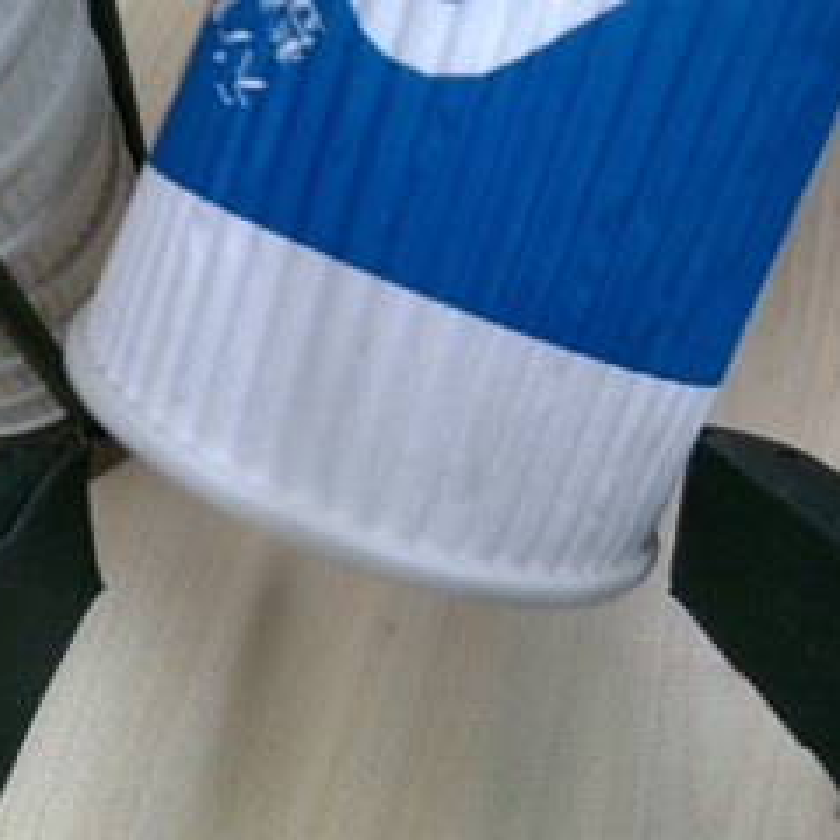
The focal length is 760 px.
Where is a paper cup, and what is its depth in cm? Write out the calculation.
Pixel: (407, 330)
Edge pixels: (177, 102), (736, 334)
Size in pixels = √((736 − 177)² + (334 − 102)²) = 605 px
Actual size ≈ 5.9 cm
Distance = focal length × actual size / size in pixels = 760 × 5.9 / 605 = 7.4 cm
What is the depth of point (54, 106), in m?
0.114
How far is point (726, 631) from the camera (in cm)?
7.8
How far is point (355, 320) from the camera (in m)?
0.068
